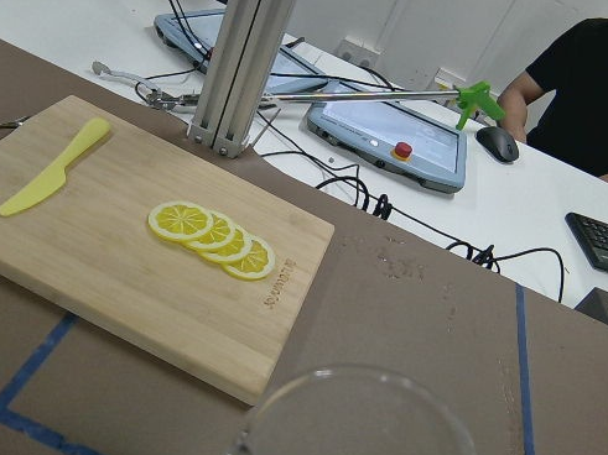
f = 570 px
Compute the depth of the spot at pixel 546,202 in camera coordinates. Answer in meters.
1.13 m

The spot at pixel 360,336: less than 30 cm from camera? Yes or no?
No

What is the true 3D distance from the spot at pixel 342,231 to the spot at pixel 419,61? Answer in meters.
2.05 m

